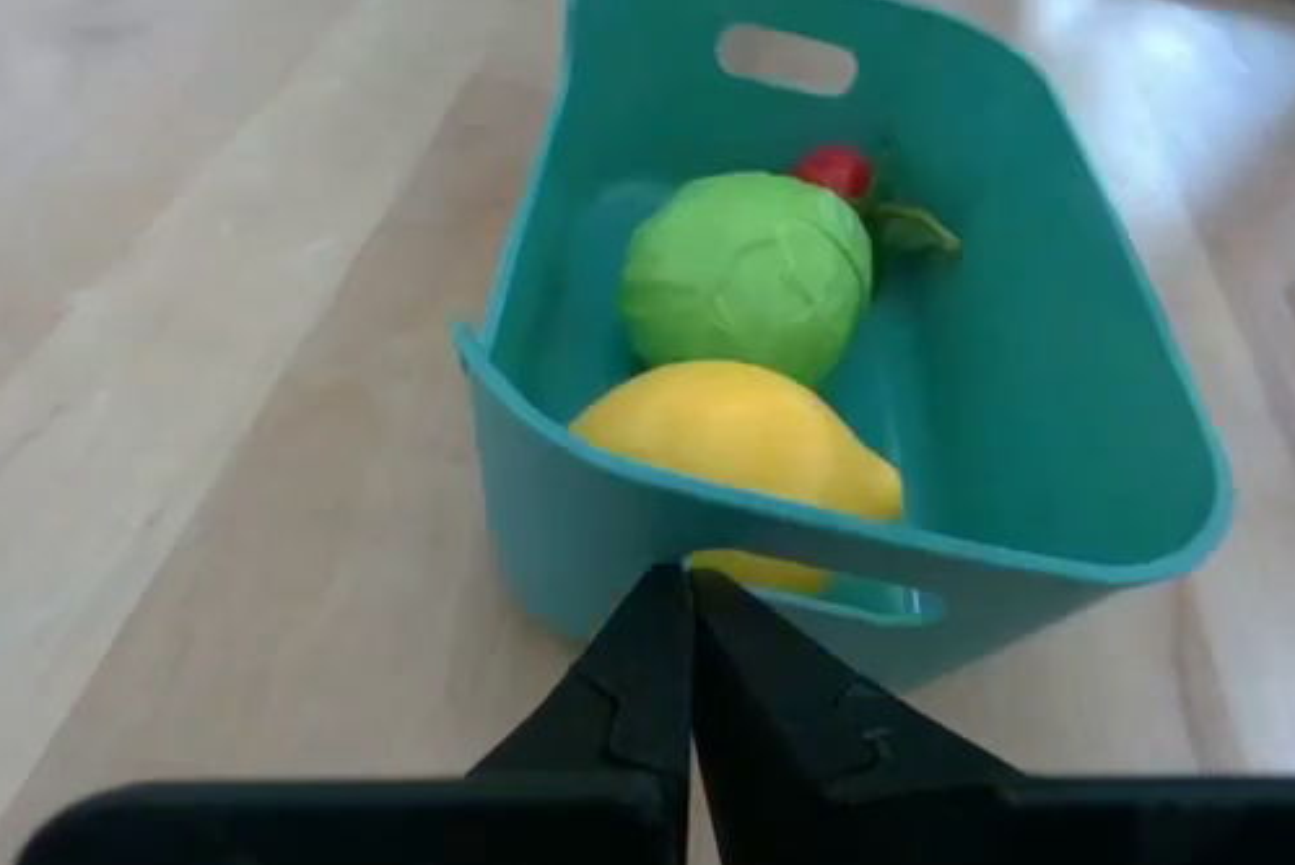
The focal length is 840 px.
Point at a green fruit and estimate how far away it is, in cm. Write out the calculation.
Location: (746, 276)
Opposite edges: (628, 258), (870, 290)
Span in the image = √((870 − 628)² + (290 − 258)²) = 244 px
True span ≈ 4.9 cm
Depth = focal length × true span / span in the image = 840 × 4.9 / 244 = 16.9 cm
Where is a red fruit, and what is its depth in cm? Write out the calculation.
Location: (836, 167)
Opposite edges: (807, 154), (871, 183)
Span in the image = √((871 − 807)² + (183 − 154)²) = 70 px
True span ≈ 1.7 cm
Depth = focal length × true span / span in the image = 840 × 1.7 / 70 = 20.4 cm
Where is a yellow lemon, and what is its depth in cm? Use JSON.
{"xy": [717, 419], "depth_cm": 13.3}
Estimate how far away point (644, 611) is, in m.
0.091
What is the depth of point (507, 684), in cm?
13.8
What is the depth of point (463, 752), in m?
0.130
